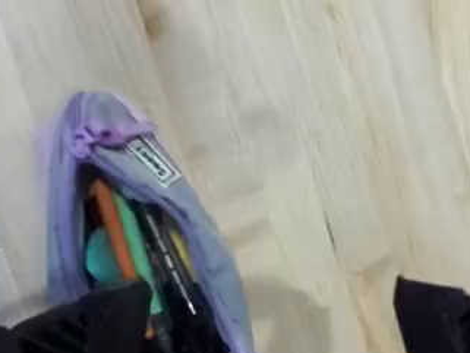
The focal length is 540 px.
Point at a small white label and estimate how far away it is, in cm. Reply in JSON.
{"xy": [141, 148], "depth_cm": 33.1}
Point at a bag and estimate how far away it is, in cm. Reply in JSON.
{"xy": [98, 136], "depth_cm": 28.7}
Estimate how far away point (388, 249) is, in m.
0.435
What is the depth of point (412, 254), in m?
0.441
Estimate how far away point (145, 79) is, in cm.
38.3
